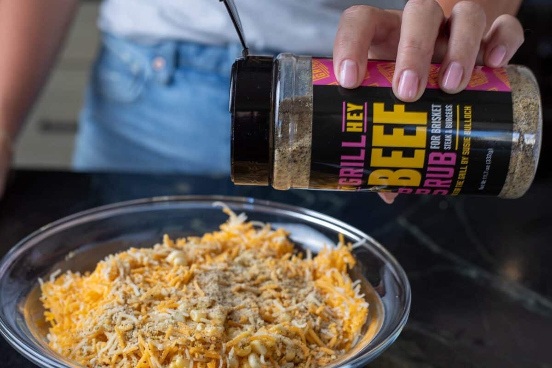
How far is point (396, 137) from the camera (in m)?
0.432
